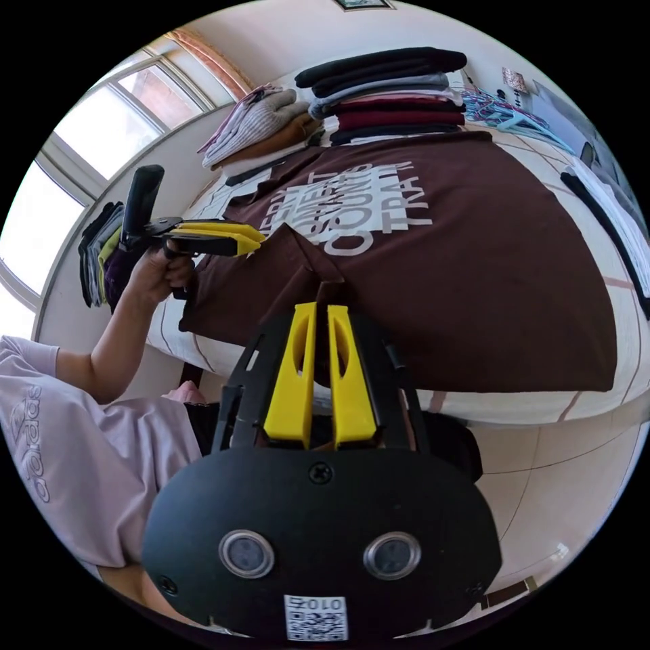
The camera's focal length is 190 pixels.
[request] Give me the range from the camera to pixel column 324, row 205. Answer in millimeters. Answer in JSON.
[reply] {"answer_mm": 252}
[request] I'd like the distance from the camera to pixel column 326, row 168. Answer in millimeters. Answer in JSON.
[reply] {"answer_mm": 299}
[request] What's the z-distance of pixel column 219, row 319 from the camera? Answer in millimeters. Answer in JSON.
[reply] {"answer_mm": 263}
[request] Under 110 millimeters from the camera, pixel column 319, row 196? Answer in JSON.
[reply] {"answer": false}
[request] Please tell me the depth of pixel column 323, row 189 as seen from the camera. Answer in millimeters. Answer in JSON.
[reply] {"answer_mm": 271}
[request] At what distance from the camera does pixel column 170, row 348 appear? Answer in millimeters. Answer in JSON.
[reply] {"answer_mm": 411}
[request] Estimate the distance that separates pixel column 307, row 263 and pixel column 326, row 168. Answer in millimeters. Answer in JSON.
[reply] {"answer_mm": 261}
